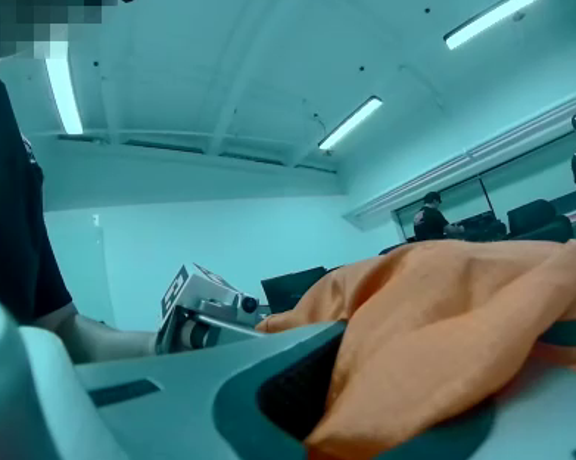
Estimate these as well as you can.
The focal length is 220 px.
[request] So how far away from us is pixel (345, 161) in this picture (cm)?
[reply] 444.7 cm
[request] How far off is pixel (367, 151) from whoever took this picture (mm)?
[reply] 3928 mm
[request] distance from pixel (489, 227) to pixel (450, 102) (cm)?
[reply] 210.5 cm
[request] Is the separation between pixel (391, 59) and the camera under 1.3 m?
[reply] no
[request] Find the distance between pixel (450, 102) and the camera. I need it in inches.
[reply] 97.4 in
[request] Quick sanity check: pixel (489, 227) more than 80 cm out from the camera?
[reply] yes
